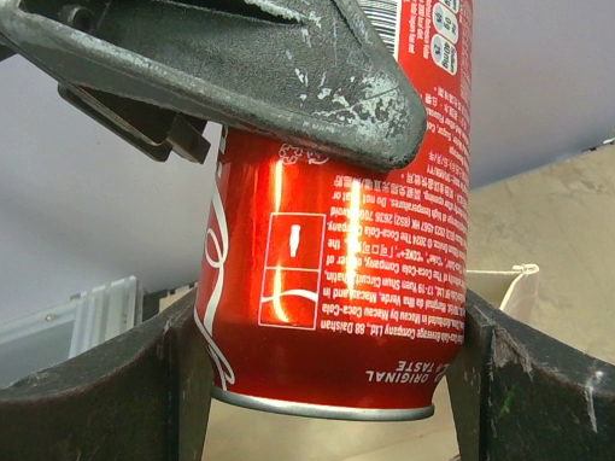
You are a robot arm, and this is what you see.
The distance between the camera and the red printed metal drink can at <340, 281> comes out to 94 millimetres.
The distance from the camera to the spot at <299, 196> is 98 millimetres.
Between the spot at <521, 454> and the spot at <110, 191>, the one that comes first in depth is the spot at <521, 454>.
The spot at <218, 184> lies at roughly 113 millimetres from the camera.
Of the pair the spot at <217, 380> and the spot at <579, 81>, the one farther out is the spot at <579, 81>.
Going straight from the red printed metal drink can at <340, 281> to the spot at <218, 184> covers 40 millimetres.
